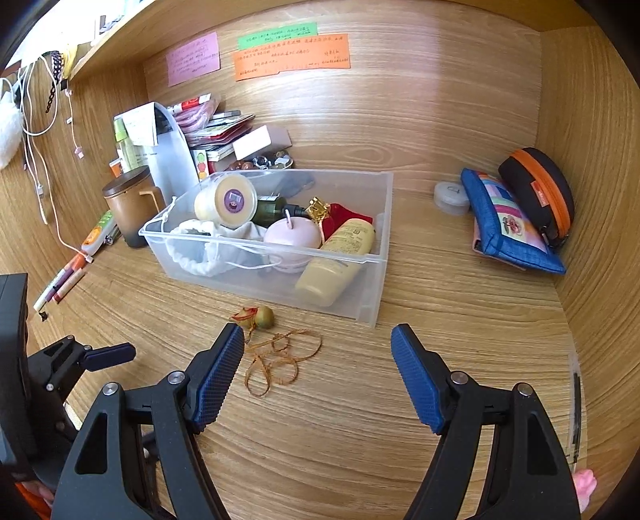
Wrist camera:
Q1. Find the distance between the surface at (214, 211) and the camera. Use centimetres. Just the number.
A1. 25.1

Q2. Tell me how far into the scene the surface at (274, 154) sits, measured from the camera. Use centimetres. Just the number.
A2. 38.7

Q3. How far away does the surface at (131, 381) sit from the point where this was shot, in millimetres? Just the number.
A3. 167

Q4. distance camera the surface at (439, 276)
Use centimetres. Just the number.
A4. 24.5

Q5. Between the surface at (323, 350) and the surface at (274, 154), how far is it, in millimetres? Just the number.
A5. 332

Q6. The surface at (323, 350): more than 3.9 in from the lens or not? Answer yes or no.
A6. yes

